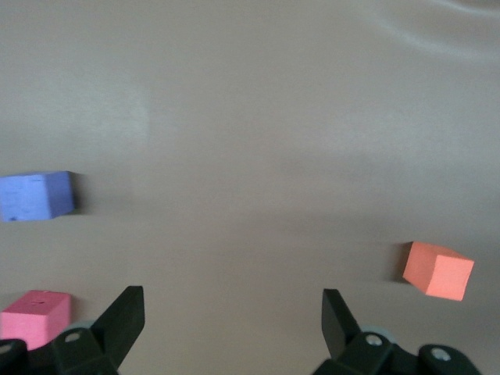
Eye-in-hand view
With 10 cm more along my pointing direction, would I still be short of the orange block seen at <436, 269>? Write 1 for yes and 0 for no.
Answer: 1
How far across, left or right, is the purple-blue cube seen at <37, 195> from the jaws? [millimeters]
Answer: 266 mm left
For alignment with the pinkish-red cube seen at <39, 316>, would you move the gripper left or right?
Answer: left
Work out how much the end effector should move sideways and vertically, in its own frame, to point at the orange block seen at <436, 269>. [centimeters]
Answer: 27.4 cm right and 7.4 cm down
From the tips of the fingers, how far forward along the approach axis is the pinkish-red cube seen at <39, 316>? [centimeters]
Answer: around 23.7 cm
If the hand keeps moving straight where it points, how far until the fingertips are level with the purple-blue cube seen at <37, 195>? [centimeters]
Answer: around 22.3 cm
